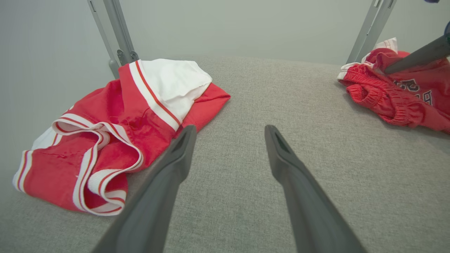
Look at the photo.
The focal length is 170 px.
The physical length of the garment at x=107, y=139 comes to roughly 0.253 metres.
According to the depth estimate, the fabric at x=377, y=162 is 0.193 metres from the camera.
